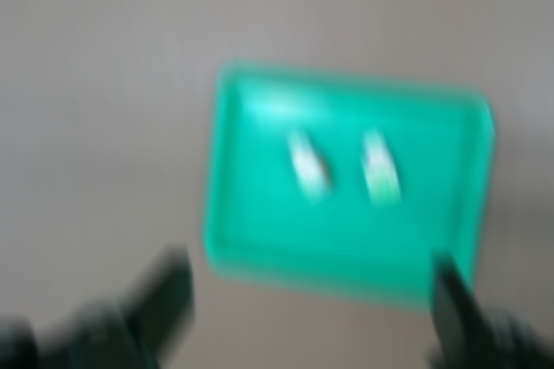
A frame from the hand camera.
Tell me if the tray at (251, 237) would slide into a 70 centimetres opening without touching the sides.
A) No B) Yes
B
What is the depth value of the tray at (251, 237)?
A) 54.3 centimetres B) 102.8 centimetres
A
